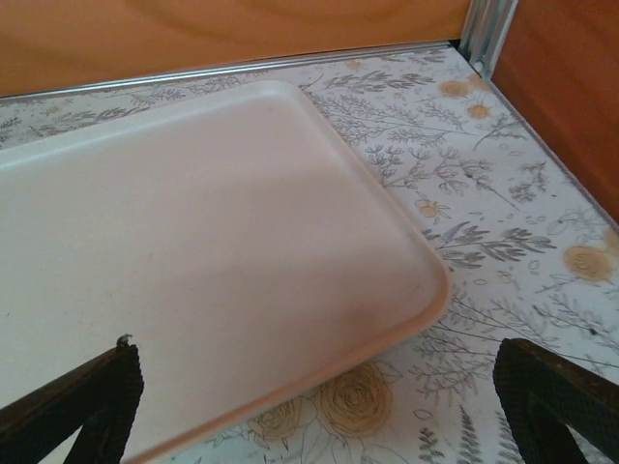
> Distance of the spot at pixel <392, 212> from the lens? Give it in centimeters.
Approximately 26.0 centimeters.
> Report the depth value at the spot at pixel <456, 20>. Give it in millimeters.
It's about 436 millimeters away.
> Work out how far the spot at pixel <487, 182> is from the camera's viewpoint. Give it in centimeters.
Around 28.4 centimeters.
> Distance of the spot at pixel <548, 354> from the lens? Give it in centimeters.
That's 8.1 centimeters.
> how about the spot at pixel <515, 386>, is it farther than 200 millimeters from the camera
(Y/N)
N
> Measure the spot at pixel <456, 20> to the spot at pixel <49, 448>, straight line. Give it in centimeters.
Just about 51.7 centimeters.
